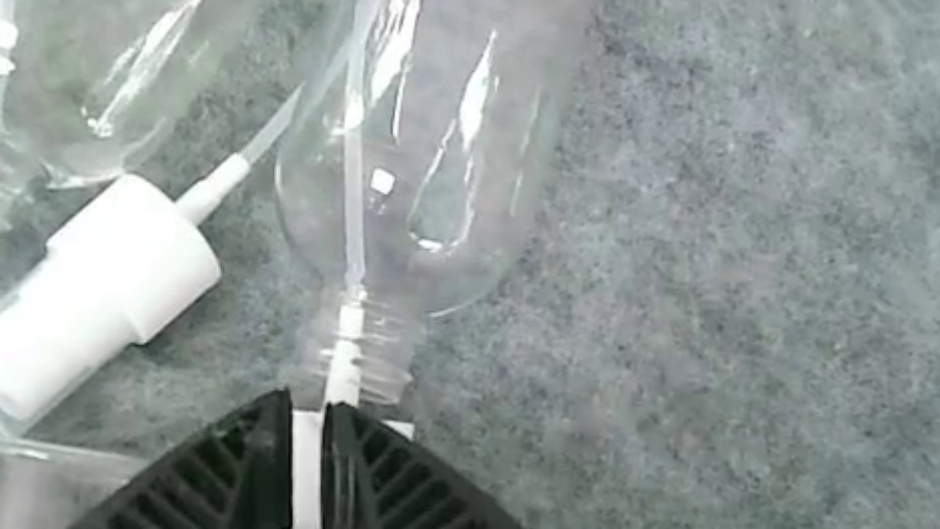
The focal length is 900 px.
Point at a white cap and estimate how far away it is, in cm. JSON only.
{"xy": [129, 263], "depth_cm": 14.0}
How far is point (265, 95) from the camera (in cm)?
17.0
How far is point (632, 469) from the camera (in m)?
0.161
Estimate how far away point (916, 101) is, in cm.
18.9
